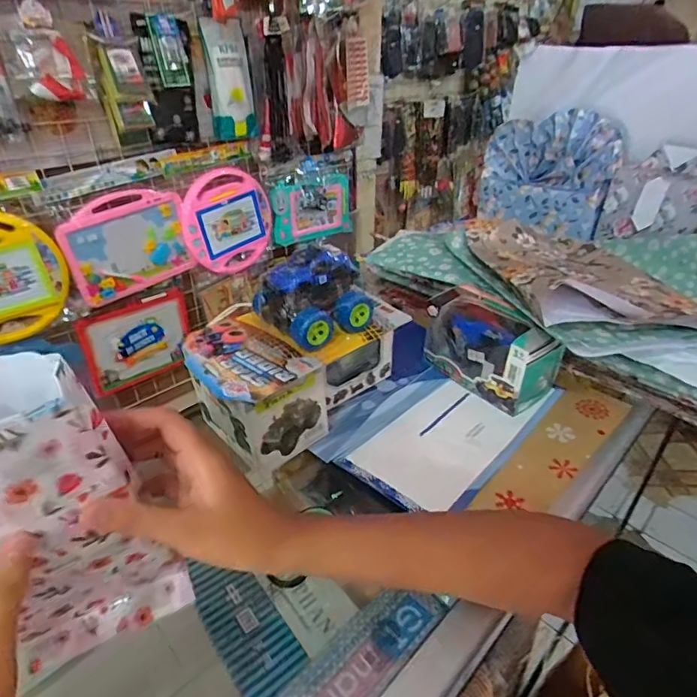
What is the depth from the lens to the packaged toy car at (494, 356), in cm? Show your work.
Opposite edges: (435, 316), (552, 387)
True size across the line of sight ≈ 15.7 cm
Apparent size = √((552 - 435)² + (387 - 316)²) = 137 px
Focal length ≈ 470 px
Distance = focal length · true size / apparent size = 470 · 15.7 / 137 = 53.9 cm
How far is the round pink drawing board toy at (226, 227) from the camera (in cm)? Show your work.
Opposite edges: (227, 166), (227, 274)
True size across the line of sight ≈ 30.4 cm
Apparent size = 274 - 166 = 108 px
Distance = focal length · true size / apparent size = 470 · 30.4 / 108 = 132.3 cm
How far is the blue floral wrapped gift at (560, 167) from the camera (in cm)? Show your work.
Opposite edges: (484, 152), (611, 182)
True size across the line of sight ≈ 21.5 cm
Apparent size = √((611 - 484)² + (182 - 152)²) = 130 px
Distance = focal length · true size / apparent size = 470 · 21.5 / 130 = 77.7 cm
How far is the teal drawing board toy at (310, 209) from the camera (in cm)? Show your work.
Opposite edges: (272, 211), (349, 204)
True size across the line of sight ≈ 24.9 cm
Apparent size = √((349 - 272)² + (211 - 204)²) = 77 px
Distance = focal length · true size / apparent size = 470 · 24.9 / 77 = 152.0 cm
